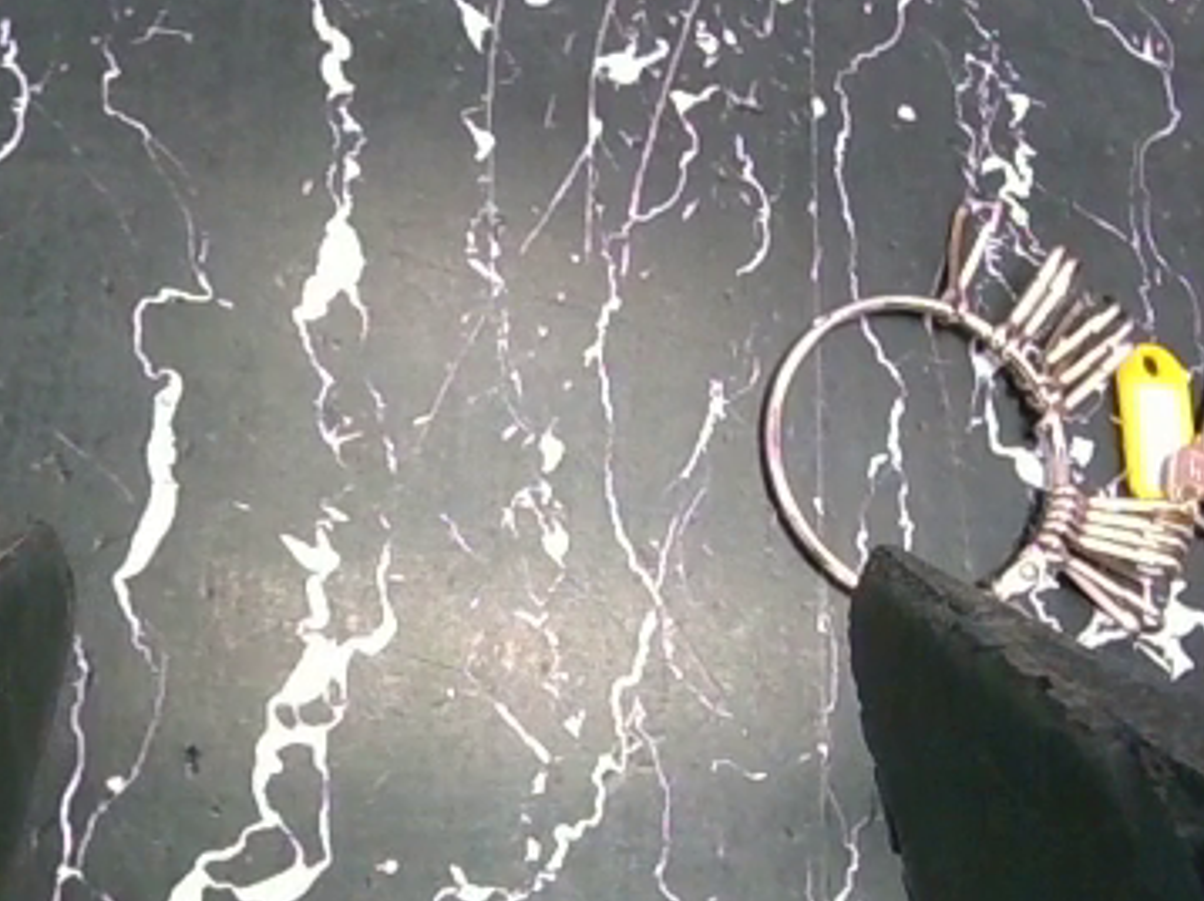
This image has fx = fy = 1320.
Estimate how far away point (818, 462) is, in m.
0.332
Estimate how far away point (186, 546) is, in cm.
29.5
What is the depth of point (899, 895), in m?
0.305
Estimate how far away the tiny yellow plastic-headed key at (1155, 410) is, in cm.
37.3
